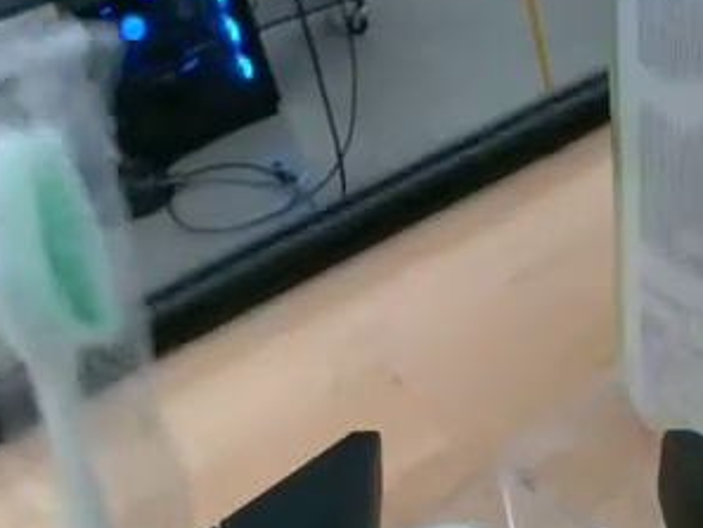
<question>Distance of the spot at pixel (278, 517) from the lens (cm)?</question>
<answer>7.7 cm.</answer>
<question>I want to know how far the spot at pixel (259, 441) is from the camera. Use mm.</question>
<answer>260 mm.</answer>
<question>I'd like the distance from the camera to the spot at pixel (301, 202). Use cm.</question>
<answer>200.3 cm.</answer>
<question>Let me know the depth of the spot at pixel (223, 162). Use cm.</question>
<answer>228.2 cm.</answer>
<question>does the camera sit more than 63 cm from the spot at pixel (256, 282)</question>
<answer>Nope.</answer>
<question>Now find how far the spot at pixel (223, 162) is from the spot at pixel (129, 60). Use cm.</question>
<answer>36.0 cm.</answer>
